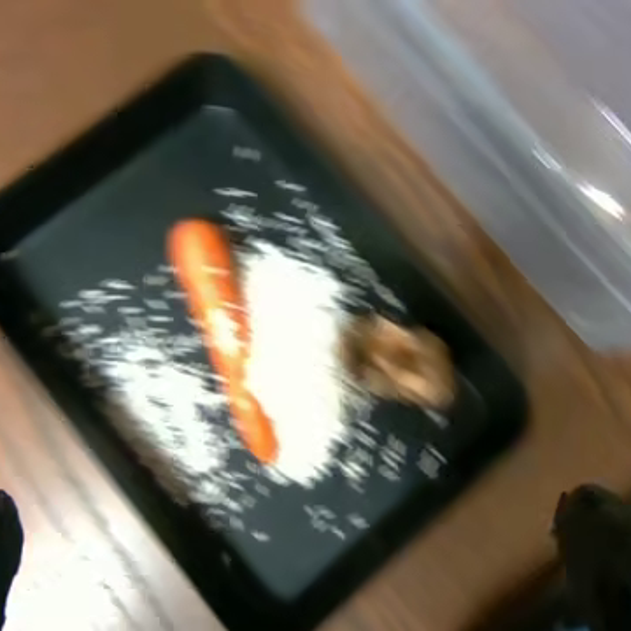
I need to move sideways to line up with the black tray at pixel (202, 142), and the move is 0.05 metres left.
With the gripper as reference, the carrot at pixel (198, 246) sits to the left.
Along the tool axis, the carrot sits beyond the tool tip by 0.22 metres.
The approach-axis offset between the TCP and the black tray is 0.28 metres.
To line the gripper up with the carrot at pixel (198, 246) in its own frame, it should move 0.05 metres left and 0.03 metres down.
